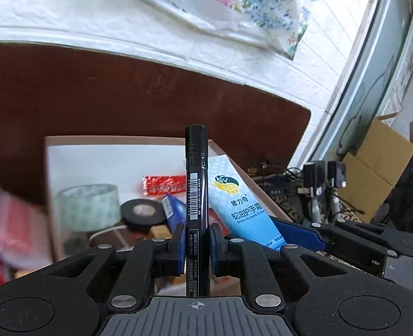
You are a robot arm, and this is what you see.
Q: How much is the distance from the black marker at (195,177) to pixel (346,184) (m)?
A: 1.445 m
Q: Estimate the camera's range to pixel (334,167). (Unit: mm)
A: 624 mm
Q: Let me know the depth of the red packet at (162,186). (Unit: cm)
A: 45.3 cm
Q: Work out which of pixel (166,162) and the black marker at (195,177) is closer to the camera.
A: The black marker at (195,177)
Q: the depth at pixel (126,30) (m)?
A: 0.293 m
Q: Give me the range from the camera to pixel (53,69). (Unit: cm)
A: 24.6 cm
